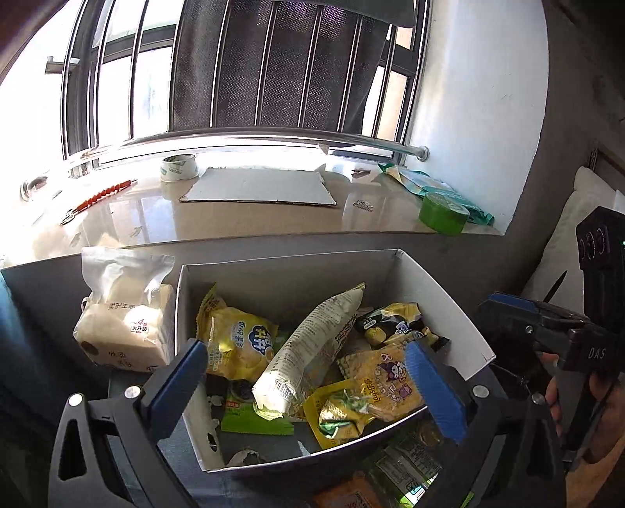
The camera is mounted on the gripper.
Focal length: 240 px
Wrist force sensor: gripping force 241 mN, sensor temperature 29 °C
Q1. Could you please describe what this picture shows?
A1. A gripper is held over an open box of packaged snacks beneath a barred window, with a pack of tissues beside the box and tape rolls and other items on the sill.

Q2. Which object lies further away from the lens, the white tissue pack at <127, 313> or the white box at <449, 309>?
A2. white box

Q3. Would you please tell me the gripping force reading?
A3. 241 mN

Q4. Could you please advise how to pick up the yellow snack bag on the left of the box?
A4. Grip it gently to avoid crushing the contents.

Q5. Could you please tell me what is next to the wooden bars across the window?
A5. The window bars are metal, not wooden; a windowsill is below them.

